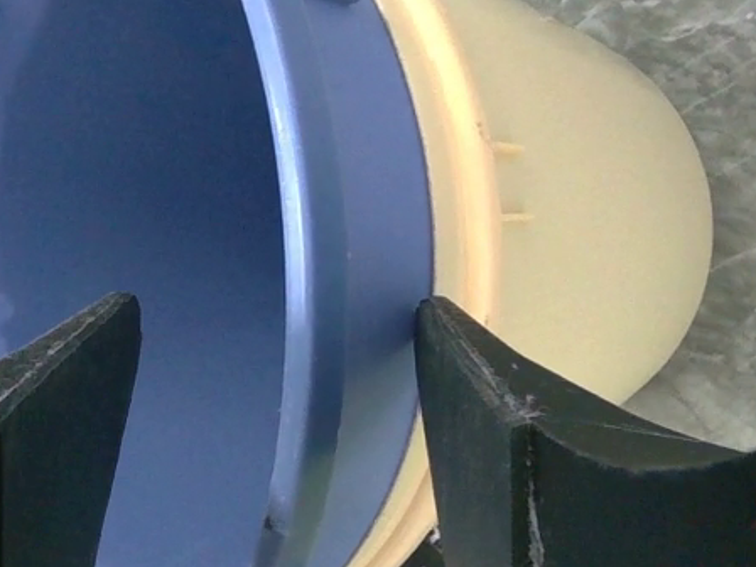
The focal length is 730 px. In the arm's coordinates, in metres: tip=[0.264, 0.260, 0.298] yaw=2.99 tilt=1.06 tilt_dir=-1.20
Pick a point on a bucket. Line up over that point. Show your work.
Bucket: pixel (253, 129)
Spot straight below the gripper: (676, 252)
Gap right in the picture ≈ -0.120 m
Gap up in the picture ≈ 0.055 m
Picture right, in the arm's axes = (cos(yaw), sin(yaw)) = (cos(2.99), sin(2.99)) = (-0.989, 0.151)
Picture up, in the arm's axes = (-sin(yaw), cos(yaw)) = (-0.151, -0.989)
Move = gap right × picture right + gap up × picture up = -0.120 × (-0.989, 0.151) + 0.055 × (-0.151, -0.989) = (0.110, -0.073) m
New position = tip + move = (0.264, 0.260) + (0.110, -0.073) = (0.374, 0.187) m
Distance to move = √(0.110² + (-0.073)²) = 0.132 m
Lined up before moving (within 0.02 m)? 0.132 ≥ 0.02, so no
